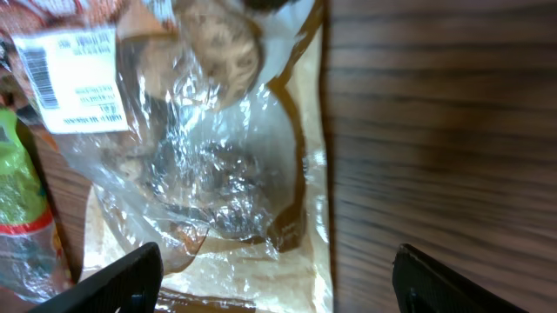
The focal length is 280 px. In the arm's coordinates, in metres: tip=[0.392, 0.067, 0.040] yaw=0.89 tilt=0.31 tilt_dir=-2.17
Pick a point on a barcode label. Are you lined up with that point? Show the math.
Barcode label: pixel (70, 64)
Where the gripper would land: (304, 191)
Offset right in the picture ≈ -0.088 m
Offset up in the picture ≈ 0.056 m
Picture right, in the arm's axes = (cos(yaw), sin(yaw)) = (cos(0.89), sin(0.89)) = (0.629, 0.777)
Picture up, in the arm's axes = (-sin(yaw), cos(yaw)) = (-0.777, 0.629)
Move = offset right × picture right + offset up × picture up = -0.088 × (0.629, 0.777) + 0.056 × (-0.777, 0.629) = (-0.099, -0.033) m
Goal = tip + move = (0.392, 0.067) + (-0.099, -0.033) = (0.293, 0.034) m
Distance to move = √((-0.099)² + (-0.033)²) = 0.104 m
Lined up (within 0.02 m)? 0.104 ≥ 0.02, so no
